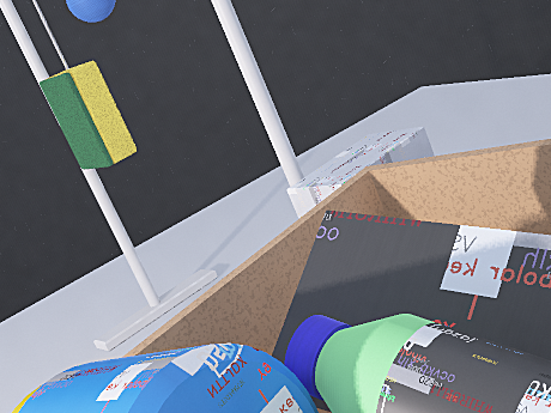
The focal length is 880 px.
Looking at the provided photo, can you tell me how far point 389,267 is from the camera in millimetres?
378

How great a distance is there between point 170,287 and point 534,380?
0.844 metres

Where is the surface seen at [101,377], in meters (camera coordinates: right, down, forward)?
(-0.062, 0.061, 0.312)

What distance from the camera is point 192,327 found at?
1.527ft

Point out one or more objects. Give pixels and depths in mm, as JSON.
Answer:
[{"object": "sponge", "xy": [89, 116], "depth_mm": 833}]

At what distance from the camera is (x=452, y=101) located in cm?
138.5

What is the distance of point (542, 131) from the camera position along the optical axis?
106.8 centimetres

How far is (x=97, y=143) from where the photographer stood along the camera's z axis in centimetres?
83.9

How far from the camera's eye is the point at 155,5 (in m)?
2.720

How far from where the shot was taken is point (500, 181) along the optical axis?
1.690 ft

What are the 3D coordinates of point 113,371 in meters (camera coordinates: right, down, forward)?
(-0.058, 0.059, 0.311)

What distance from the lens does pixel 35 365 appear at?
101.8 centimetres

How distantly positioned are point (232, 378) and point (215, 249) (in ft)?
2.849
